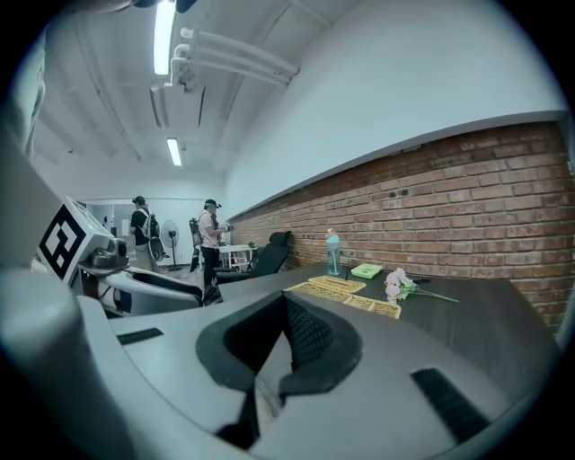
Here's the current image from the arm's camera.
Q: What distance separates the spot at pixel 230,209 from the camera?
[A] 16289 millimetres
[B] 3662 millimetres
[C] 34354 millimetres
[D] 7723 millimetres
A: [B] 3662 millimetres
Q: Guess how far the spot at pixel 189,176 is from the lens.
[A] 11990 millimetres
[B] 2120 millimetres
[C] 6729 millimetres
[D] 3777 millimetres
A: [D] 3777 millimetres
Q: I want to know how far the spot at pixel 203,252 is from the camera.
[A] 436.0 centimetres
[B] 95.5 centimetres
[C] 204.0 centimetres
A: [C] 204.0 centimetres
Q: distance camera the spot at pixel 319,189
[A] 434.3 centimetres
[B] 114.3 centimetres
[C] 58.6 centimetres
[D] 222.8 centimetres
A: [B] 114.3 centimetres
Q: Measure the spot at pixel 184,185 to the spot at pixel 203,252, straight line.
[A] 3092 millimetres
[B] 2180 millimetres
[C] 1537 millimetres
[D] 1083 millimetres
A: [A] 3092 millimetres
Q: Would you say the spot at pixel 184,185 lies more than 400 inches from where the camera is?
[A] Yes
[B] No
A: [B] No
